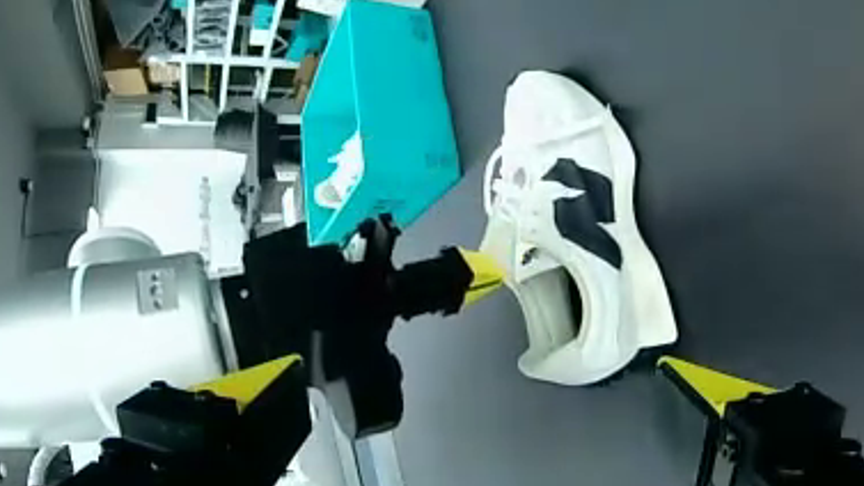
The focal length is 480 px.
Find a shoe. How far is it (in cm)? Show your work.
Location: (562, 170)
Opposite edges: (483, 246), (632, 209)
Size in the image = √((632 - 483)² + (246 - 209)²) = 154 px
Physical size ≈ 12.7 cm
Distance from the camera = focal length · physical size / size in the image = 480 · 12.7 / 154 = 39.6 cm
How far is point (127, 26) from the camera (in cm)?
272.3
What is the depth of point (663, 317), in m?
0.35
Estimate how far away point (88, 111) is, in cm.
393.7
